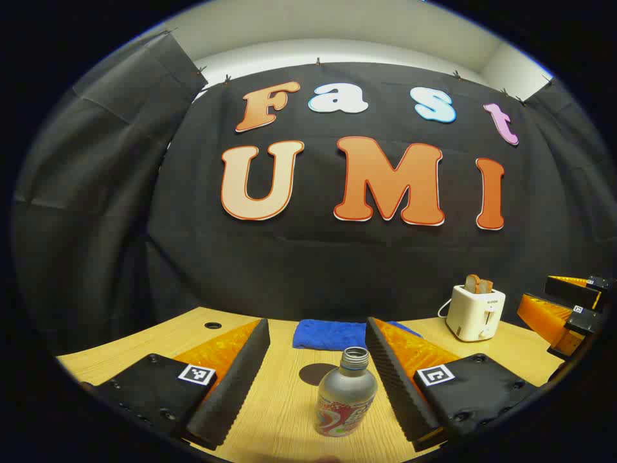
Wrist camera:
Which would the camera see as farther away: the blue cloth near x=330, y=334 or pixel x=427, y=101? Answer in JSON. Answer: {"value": "pixel x=427, y=101"}
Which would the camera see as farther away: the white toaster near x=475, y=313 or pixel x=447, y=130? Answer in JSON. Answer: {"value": "pixel x=447, y=130"}
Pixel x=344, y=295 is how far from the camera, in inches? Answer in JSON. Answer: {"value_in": 23.5}
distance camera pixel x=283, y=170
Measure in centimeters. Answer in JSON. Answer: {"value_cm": 63.5}
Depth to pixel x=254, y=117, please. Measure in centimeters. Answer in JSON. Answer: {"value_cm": 69.3}
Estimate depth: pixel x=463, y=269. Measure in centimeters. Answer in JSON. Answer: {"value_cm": 54.4}
